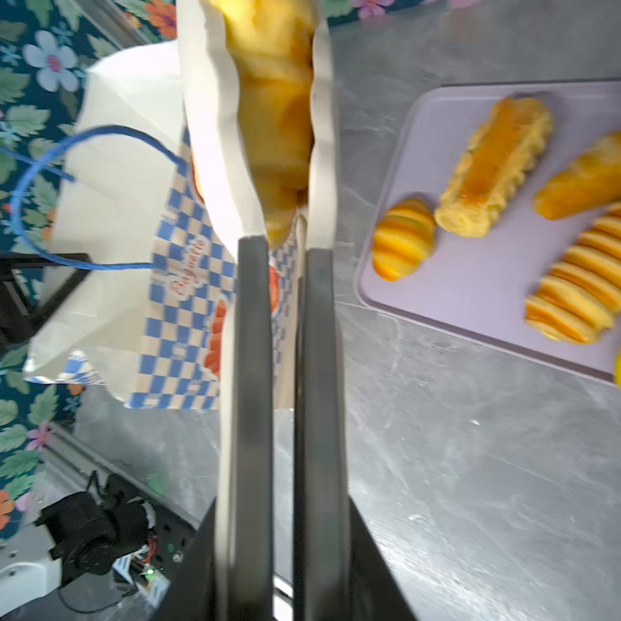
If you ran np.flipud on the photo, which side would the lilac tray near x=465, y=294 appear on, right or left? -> right
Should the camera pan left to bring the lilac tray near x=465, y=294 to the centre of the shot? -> no
